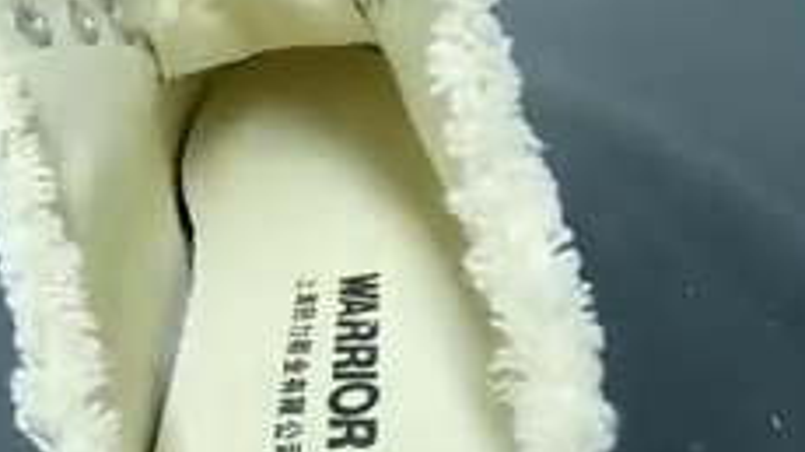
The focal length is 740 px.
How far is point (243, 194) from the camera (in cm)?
15.4
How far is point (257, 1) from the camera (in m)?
0.15
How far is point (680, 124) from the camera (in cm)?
24.6
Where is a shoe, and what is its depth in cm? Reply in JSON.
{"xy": [309, 401], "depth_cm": 11.9}
